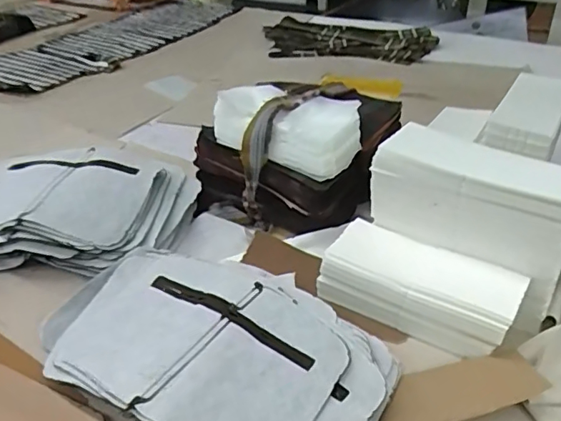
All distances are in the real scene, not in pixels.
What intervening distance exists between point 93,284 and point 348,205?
261mm

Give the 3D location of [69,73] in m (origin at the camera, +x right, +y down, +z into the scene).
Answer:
(-0.435, -0.282, 1.076)

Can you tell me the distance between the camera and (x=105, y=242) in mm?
484

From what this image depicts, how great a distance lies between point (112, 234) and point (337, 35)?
2.720ft

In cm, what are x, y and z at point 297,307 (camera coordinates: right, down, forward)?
(1.3, 7.4, 40.1)

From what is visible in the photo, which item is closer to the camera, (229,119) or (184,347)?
(184,347)

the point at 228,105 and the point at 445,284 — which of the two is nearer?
the point at 445,284

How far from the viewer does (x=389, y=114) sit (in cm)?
56.2

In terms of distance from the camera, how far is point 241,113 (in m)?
0.527

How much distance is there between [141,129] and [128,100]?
191 millimetres

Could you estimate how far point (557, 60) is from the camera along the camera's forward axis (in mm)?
1039

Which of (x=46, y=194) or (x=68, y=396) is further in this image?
(x=46, y=194)

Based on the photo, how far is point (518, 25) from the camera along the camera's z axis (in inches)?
46.20

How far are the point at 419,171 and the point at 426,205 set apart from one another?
3.2 centimetres

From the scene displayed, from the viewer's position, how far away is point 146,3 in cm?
159.8

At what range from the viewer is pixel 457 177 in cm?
40.1

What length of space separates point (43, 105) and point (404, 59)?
684mm

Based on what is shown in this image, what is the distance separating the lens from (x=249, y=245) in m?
0.517

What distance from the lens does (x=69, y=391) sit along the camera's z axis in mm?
381

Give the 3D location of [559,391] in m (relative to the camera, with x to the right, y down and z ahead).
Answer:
(0.195, 0.126, 0.371)

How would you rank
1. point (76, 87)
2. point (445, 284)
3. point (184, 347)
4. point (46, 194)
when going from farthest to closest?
point (76, 87)
point (46, 194)
point (445, 284)
point (184, 347)

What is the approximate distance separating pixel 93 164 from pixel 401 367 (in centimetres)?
36.3

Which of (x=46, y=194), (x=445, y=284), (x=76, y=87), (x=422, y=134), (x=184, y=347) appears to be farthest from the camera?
(x=76, y=87)
